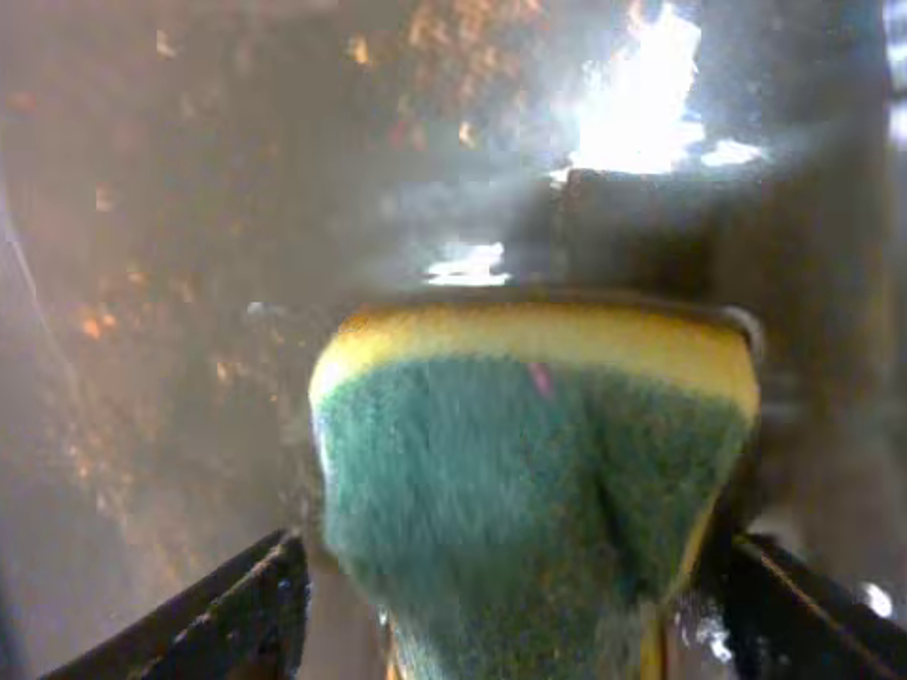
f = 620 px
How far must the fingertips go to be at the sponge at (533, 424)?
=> 3.3 cm
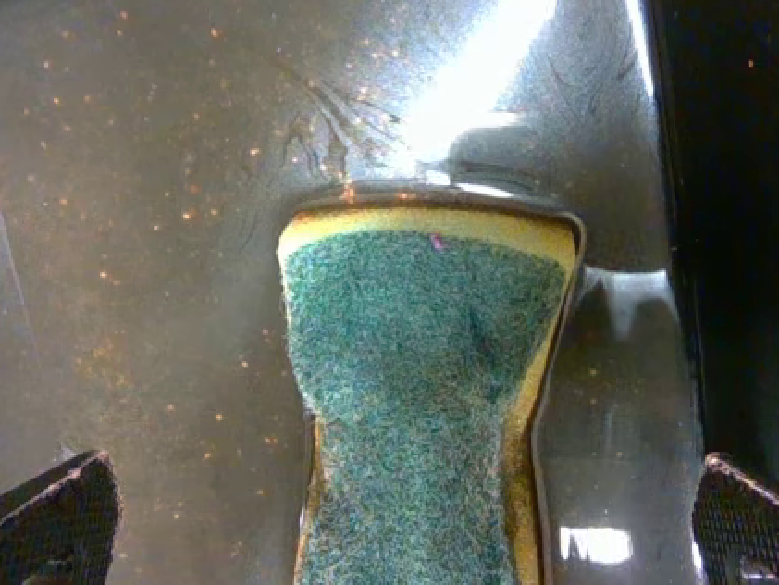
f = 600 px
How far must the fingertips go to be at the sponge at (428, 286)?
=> 3.2 cm
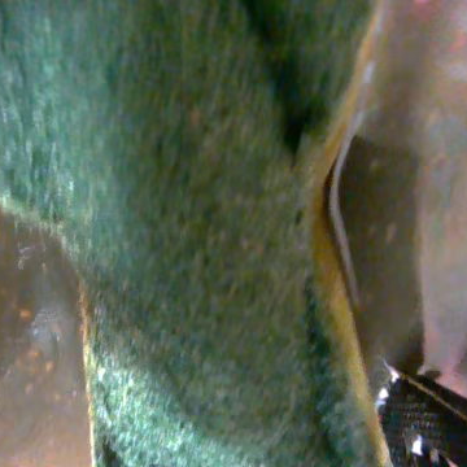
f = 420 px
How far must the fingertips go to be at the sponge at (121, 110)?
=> 6.1 cm
